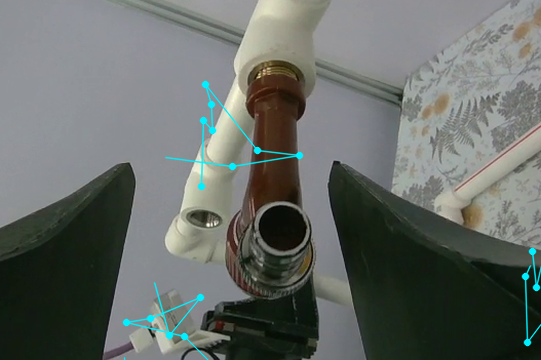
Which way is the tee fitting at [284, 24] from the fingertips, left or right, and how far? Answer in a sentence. The side offset from the fingertips to the tee fitting at [284, 24] works out to 2.6 centimeters to the right.
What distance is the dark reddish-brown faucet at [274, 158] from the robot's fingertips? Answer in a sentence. The gap between the jaw tips and the dark reddish-brown faucet at [274, 158] is about 1.8 centimeters.
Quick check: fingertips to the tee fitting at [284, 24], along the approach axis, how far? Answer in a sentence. Counting only the direction the gripper points, the tee fitting at [284, 24] is ahead of the jaw tips by 7.6 centimeters.
